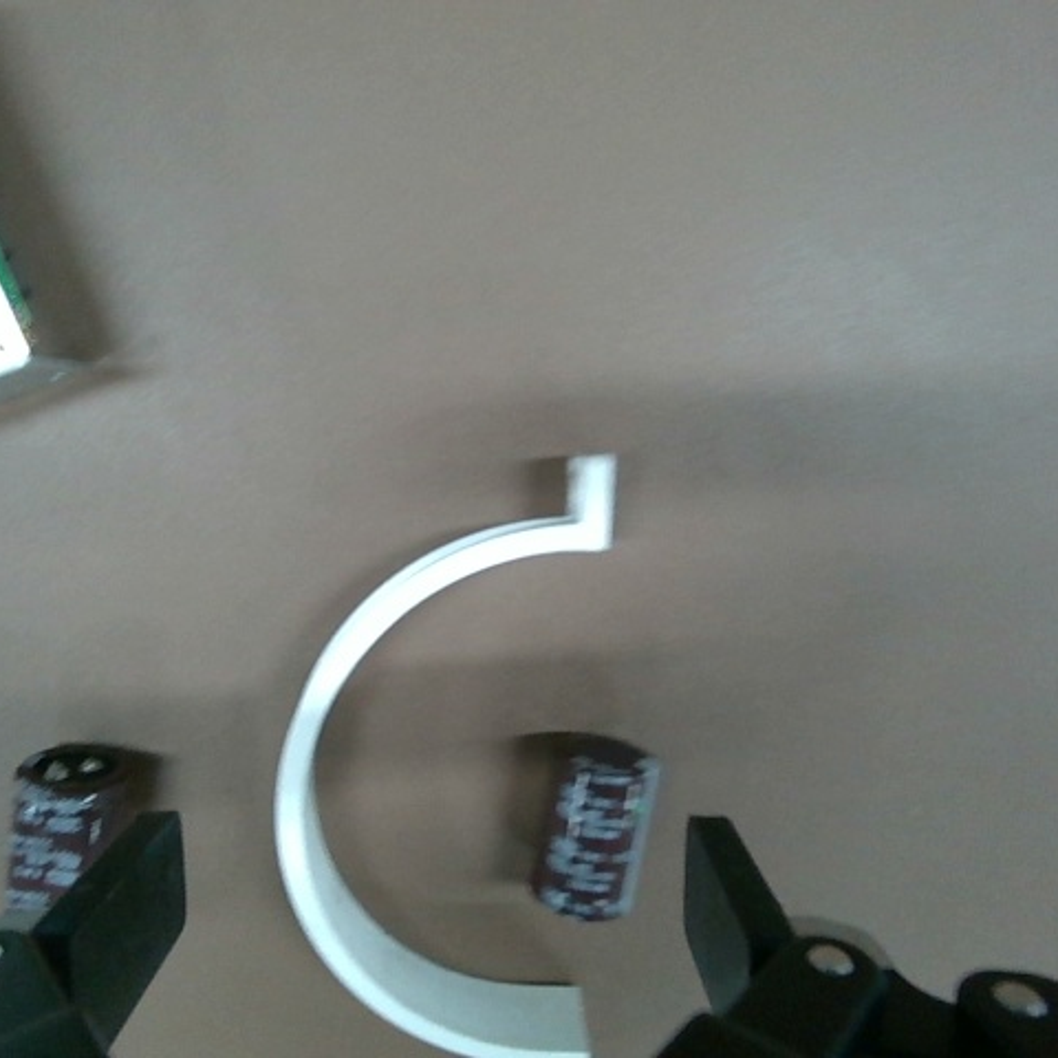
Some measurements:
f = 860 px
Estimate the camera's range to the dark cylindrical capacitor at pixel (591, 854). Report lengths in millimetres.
239
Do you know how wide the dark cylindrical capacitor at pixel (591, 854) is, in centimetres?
2.7
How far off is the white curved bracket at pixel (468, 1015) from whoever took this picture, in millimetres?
258
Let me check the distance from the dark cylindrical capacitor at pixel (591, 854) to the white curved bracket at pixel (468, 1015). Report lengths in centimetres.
6.9
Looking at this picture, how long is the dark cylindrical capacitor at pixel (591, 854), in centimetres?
5.1
